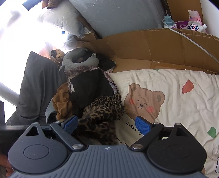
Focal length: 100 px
In camera coordinates, the teddy bear at column 59, row 54 has a depth of 72.4 centimeters.
In camera coordinates, the grey neck pillow at column 78, row 59 has a depth of 77.5 centimeters.
In camera coordinates, the spot at pixel column 80, row 20 has a depth of 55.8 centimeters.
In camera coordinates, the black garment at column 90, row 87 has a depth of 58.0 centimeters.
